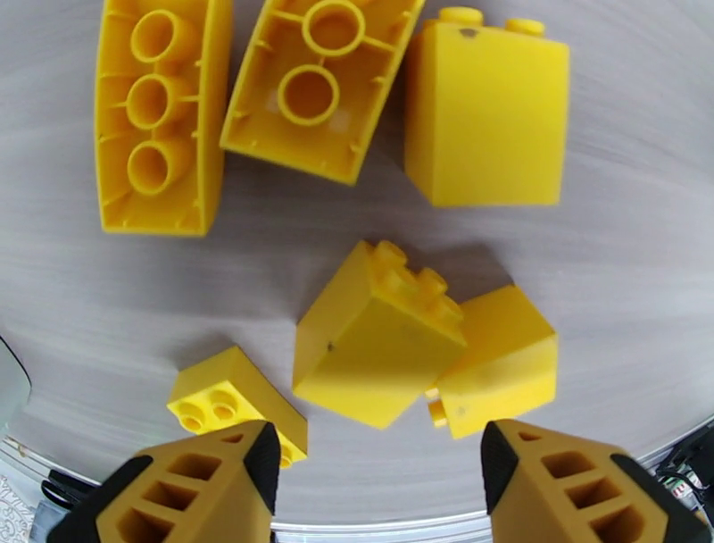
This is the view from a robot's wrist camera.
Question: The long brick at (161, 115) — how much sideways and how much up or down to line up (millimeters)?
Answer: left 53, up 82

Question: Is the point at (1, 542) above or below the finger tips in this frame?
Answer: below

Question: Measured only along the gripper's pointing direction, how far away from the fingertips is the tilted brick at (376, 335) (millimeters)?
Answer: 13

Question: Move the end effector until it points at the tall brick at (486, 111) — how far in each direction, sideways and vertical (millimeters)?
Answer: right 21, up 80

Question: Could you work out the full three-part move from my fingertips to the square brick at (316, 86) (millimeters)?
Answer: left 14, up 85, forward 27

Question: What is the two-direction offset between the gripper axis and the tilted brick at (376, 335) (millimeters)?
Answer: left 1, up 29

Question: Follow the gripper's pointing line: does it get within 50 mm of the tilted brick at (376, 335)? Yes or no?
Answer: yes

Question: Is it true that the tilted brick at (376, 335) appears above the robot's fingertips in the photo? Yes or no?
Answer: yes

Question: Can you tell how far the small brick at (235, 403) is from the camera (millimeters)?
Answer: 110

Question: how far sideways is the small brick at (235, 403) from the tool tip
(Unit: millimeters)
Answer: left 46

